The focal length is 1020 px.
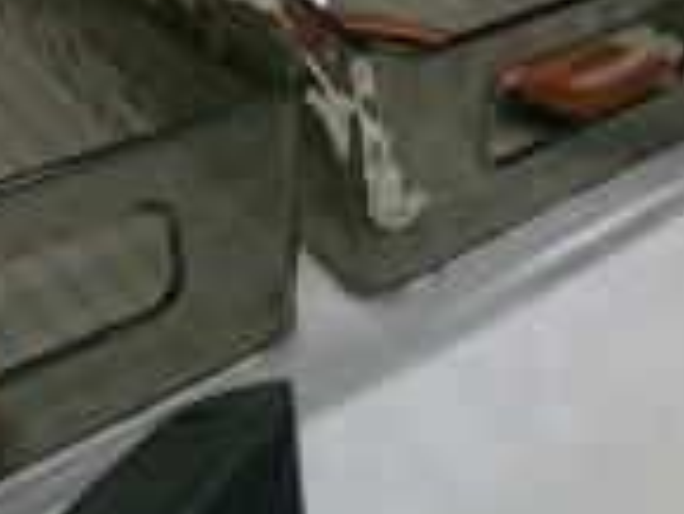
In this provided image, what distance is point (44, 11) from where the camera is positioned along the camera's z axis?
33.2 centimetres

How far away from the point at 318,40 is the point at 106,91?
10.1 cm

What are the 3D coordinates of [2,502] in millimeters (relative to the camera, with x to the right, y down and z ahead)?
(-69, 52, 232)

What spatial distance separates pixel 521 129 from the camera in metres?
0.328

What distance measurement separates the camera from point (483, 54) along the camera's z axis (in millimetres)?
237

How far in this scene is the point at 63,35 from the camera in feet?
1.075

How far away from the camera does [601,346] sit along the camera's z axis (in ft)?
0.883

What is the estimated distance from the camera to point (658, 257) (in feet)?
0.970

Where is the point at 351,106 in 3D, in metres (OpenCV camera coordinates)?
(0.004, -0.033, 0.238)

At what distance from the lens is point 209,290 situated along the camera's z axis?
0.235 m

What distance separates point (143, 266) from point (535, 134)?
12.8cm

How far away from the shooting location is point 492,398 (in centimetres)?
25.6

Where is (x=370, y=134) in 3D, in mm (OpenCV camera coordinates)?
(8, -27, 239)

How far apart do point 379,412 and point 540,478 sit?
0.139ft

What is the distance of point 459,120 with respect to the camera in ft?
0.816
